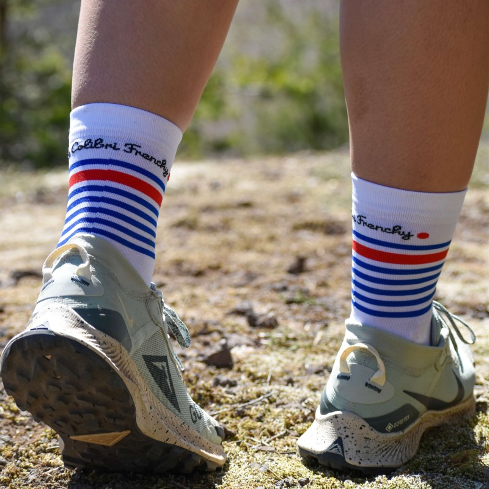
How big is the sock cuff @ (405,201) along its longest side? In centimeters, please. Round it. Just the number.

9

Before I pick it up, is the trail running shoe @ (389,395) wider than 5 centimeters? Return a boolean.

true

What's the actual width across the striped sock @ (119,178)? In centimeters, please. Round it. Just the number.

8

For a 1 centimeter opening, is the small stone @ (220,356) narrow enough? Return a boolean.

false

